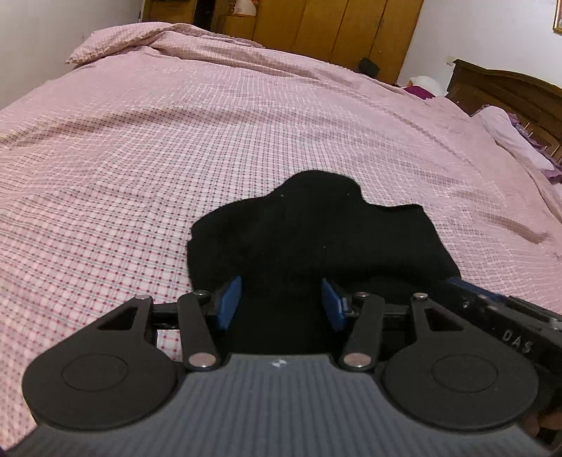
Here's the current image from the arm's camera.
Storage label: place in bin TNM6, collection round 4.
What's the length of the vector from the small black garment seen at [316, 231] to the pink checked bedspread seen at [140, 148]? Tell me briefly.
roughly 9.3 in
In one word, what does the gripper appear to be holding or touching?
Cloth
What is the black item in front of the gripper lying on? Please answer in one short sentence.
The black item is lying on a pinkish patterned bedspread.
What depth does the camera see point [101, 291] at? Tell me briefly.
5.7 in.
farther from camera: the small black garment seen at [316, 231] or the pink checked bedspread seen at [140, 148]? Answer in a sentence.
The pink checked bedspread is the more distant one.
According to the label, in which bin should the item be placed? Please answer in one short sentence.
The item should be placed in bin TNM6.
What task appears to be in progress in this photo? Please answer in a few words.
Handling or folding laundry
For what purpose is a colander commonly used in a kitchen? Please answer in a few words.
Draining water from food
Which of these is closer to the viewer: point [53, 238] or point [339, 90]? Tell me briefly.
Closer: point [53, 238]
